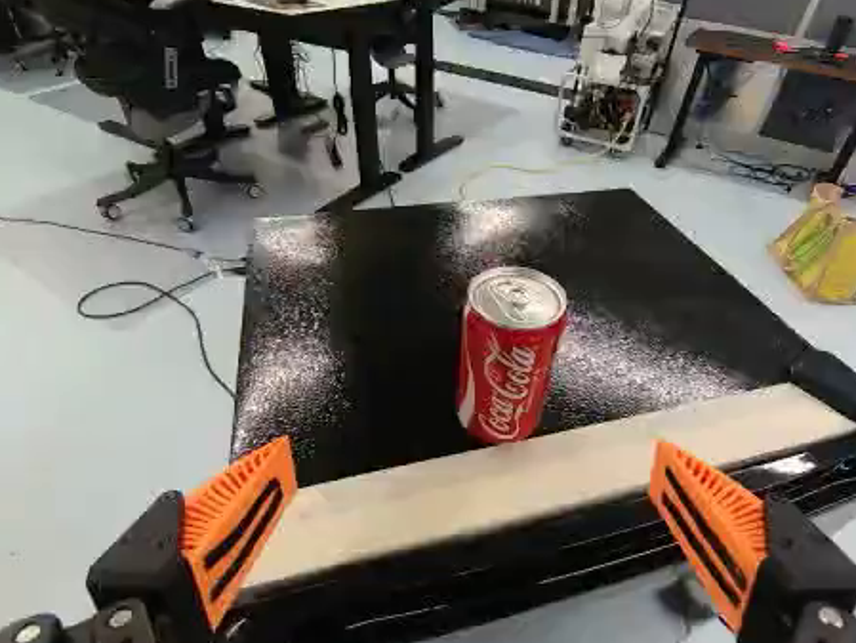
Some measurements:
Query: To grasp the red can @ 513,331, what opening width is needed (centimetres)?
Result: 5.3
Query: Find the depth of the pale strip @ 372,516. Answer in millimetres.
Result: 263
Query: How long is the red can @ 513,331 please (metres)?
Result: 0.112
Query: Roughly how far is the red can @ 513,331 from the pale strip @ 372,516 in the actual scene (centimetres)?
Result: 13.4
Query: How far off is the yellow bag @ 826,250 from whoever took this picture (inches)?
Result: 71.8
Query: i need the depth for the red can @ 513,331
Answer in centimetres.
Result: 24.1
